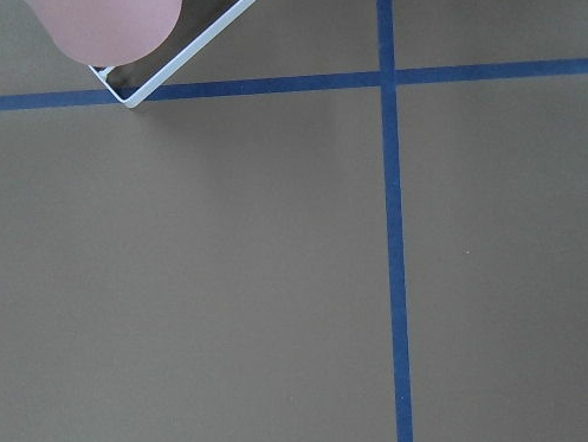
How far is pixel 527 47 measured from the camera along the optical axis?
1.192ft

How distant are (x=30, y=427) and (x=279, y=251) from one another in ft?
0.67

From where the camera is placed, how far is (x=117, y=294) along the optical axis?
1.177 ft

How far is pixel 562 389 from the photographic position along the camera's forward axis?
1.145 feet

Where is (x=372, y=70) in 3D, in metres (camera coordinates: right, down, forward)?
(0.050, -0.097, 0.365)

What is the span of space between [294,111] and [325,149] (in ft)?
0.11

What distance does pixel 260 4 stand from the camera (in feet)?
1.21

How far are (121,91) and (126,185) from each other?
0.06 m

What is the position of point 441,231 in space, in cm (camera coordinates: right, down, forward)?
(9.5, 0.7, 35.7)

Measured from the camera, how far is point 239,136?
14.32 inches

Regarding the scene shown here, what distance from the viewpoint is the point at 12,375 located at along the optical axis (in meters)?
0.36

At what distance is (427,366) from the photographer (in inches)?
13.84

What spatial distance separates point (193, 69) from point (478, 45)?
0.608ft

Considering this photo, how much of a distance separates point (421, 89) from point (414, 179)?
5.8 cm

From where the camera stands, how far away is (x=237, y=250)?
0.36m

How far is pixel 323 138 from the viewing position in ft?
1.19

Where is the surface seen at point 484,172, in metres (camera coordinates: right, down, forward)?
(0.122, -0.031, 0.359)

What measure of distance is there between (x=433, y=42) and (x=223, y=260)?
196mm
